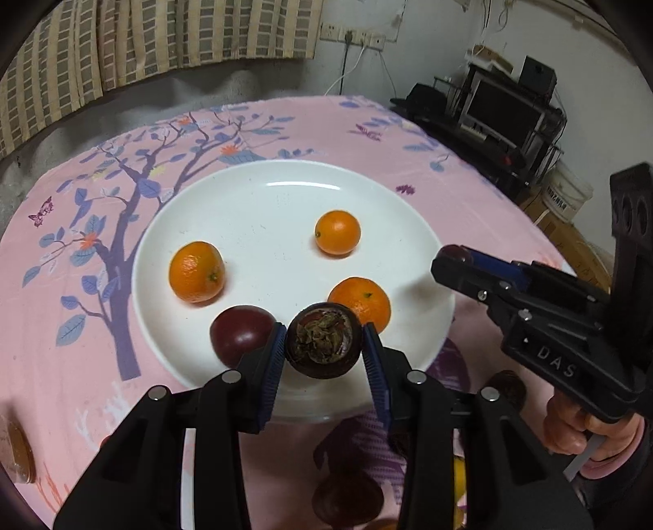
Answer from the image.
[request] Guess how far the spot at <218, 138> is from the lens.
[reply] The depth of the spot at <218, 138> is 342 mm.
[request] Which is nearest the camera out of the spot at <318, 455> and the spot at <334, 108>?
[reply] Looking at the spot at <318, 455> and the spot at <334, 108>, the camera sits closer to the spot at <318, 455>.
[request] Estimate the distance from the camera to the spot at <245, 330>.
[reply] From the look of it, the spot at <245, 330> is 127 mm from the camera.
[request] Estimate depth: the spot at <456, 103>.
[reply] The estimated depth of the spot at <456, 103> from the camera is 1110 mm.
